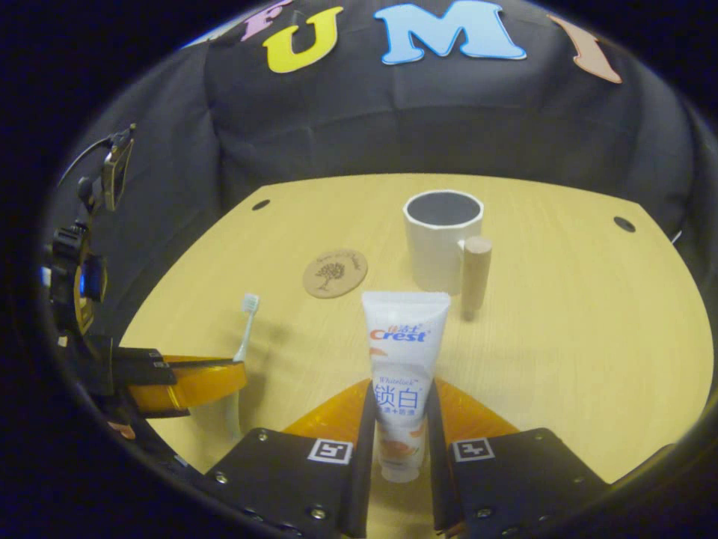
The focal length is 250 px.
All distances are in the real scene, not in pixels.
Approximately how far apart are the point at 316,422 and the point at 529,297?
0.800 ft

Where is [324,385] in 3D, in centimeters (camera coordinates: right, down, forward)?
(-3.8, 12.6, 20.7)

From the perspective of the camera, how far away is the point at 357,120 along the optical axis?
1.774 ft

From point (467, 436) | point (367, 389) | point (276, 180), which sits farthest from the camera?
point (276, 180)

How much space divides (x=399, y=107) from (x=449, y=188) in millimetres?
290

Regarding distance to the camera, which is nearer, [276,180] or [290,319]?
[290,319]

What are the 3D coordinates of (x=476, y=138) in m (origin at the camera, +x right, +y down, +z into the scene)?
(0.257, -0.356, 0.437)

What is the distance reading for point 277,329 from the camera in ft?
0.908

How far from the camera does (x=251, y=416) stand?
0.634 ft

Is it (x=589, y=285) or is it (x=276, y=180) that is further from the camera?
(x=276, y=180)

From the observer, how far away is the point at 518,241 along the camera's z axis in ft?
0.916

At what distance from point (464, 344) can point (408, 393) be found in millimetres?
120

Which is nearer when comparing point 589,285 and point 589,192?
point 589,285

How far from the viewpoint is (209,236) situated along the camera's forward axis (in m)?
0.567

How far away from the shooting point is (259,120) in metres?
0.643

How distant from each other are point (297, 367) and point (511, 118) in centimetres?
65.4

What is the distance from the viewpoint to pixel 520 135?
1.218 feet

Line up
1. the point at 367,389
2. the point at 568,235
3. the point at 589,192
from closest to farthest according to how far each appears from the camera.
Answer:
the point at 367,389
the point at 568,235
the point at 589,192

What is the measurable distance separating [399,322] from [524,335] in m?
0.169

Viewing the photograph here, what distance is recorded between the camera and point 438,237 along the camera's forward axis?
0.198 m

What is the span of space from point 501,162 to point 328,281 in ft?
1.640

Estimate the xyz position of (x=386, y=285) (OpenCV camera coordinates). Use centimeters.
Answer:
(3.2, 2.2, 28.6)

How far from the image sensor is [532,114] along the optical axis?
1.035 feet
